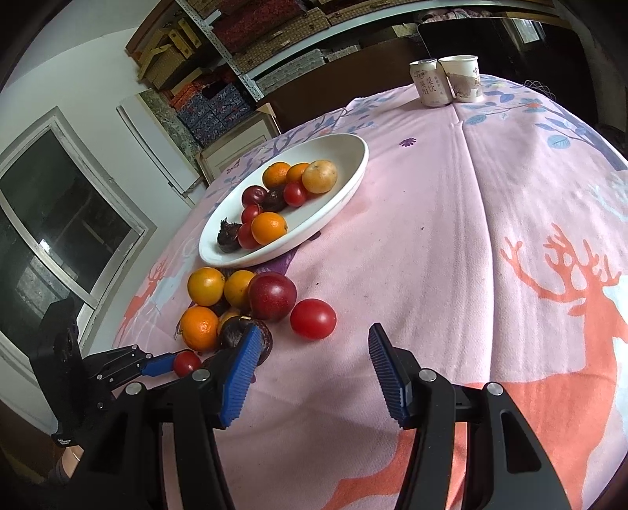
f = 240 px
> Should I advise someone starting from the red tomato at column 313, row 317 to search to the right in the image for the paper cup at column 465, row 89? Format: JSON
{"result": "yes"}
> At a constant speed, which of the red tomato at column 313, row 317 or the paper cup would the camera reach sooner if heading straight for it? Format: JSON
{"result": "the red tomato"}
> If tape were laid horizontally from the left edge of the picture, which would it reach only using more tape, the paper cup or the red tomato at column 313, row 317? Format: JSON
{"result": "the paper cup"}
